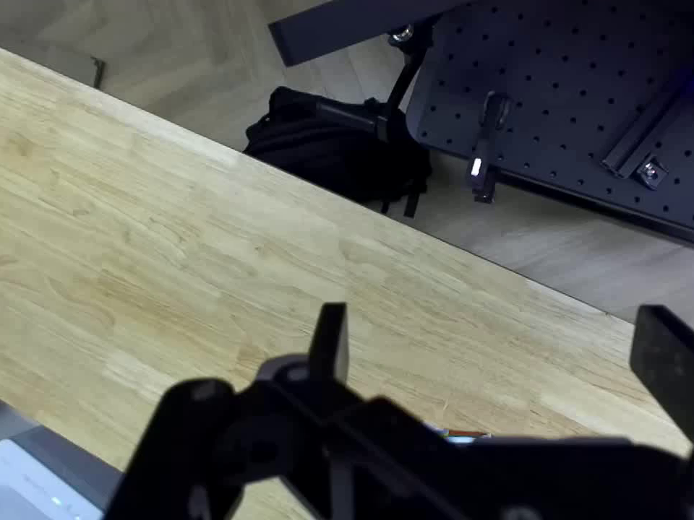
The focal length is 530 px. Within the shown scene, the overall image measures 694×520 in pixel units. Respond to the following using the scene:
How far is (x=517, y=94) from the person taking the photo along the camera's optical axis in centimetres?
57.6

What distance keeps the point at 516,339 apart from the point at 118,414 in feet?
1.990

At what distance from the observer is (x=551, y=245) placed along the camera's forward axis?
51.82 inches

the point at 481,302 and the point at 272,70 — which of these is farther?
the point at 272,70

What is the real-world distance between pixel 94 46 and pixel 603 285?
69.08 inches

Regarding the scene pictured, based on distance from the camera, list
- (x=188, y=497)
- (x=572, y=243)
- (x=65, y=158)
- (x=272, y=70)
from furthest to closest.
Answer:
1. (x=272, y=70)
2. (x=572, y=243)
3. (x=65, y=158)
4. (x=188, y=497)

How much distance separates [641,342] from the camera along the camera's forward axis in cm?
14.8

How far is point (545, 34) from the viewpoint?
22.12 inches

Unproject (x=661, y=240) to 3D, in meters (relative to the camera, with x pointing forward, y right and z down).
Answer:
(1.229, 0.765, -0.048)

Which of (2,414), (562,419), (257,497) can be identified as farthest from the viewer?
(2,414)

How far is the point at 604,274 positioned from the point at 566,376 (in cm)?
75.0

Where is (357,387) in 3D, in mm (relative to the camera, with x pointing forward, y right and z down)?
(721, 15, 174)

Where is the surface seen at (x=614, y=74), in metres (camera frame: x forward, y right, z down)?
(0.540, 0.283, -0.197)

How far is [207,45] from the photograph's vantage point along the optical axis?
1.711m

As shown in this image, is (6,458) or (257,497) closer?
(257,497)

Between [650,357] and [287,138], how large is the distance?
1.000m

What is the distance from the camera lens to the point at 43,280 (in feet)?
2.860

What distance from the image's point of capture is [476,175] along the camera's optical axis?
0.587m

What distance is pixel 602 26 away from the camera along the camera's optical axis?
21.32 inches

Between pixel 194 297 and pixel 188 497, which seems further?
pixel 194 297

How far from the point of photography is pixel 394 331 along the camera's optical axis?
70.2 cm

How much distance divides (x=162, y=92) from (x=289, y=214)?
4.097 ft

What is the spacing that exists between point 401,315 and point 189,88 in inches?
52.70
